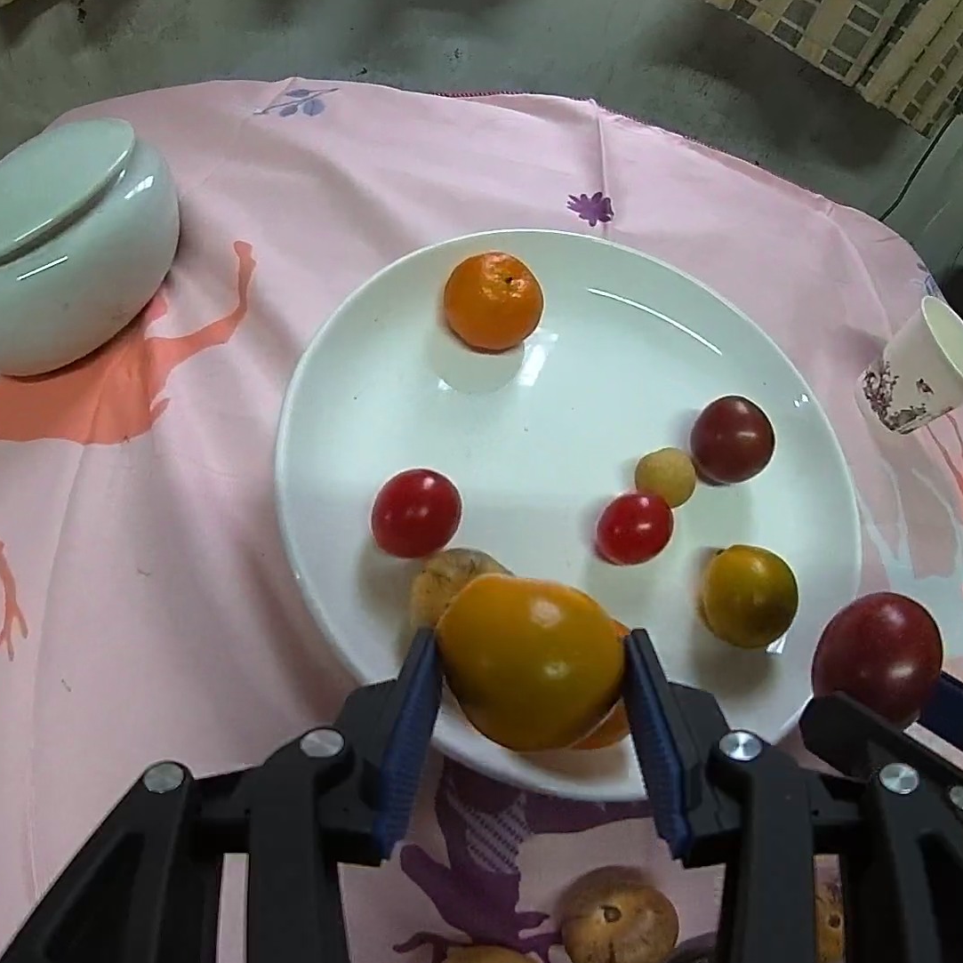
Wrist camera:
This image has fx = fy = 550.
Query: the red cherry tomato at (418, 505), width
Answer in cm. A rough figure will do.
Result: About 3 cm across.
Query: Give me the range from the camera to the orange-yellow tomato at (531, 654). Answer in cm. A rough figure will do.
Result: Maybe 11 cm.
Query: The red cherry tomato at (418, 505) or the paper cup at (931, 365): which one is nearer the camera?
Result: It looks like the red cherry tomato is nearer.
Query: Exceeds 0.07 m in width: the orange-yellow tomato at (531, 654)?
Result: No
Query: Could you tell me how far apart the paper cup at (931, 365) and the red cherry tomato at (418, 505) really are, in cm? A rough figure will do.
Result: approx 30 cm
